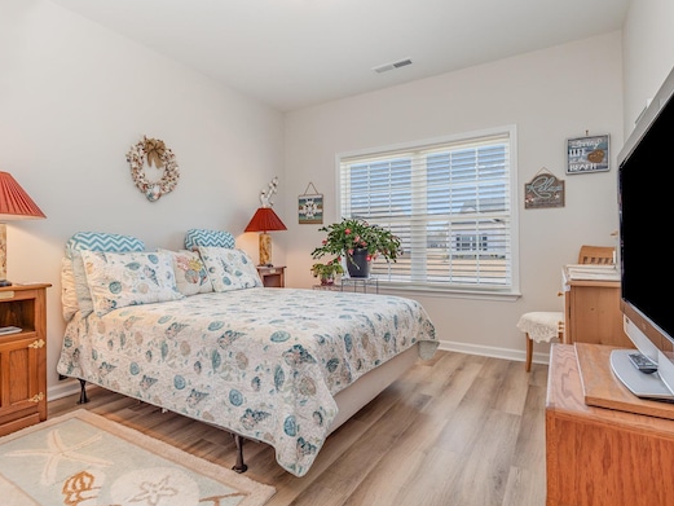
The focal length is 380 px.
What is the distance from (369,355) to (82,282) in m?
1.96

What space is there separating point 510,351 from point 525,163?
170cm

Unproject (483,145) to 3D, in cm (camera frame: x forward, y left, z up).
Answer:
(371, -139, 103)

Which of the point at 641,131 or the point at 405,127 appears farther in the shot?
the point at 405,127

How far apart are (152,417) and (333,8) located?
3011 millimetres

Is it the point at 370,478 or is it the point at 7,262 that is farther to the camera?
the point at 7,262

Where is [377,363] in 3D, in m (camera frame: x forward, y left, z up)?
(2.19, -0.23, -0.63)

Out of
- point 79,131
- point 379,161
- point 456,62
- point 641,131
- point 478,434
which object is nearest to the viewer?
point 641,131

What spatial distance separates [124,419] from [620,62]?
4.45 m

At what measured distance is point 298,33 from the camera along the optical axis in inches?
119

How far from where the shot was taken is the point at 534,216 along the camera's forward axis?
3456 millimetres

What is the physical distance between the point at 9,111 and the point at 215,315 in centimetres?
193

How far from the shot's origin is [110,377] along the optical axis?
225 cm

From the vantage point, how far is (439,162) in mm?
3924

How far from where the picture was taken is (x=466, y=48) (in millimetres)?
3350

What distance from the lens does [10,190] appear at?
2.04 m

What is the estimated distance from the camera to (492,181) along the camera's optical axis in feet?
12.1

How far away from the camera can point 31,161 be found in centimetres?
247

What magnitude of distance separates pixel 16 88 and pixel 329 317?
252cm

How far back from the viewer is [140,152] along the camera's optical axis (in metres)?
3.13

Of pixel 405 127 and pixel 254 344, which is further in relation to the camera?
pixel 405 127

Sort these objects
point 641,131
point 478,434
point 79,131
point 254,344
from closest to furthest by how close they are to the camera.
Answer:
point 641,131
point 254,344
point 478,434
point 79,131

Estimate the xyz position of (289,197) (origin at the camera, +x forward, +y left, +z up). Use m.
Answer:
(4.80, 0.61, 0.71)
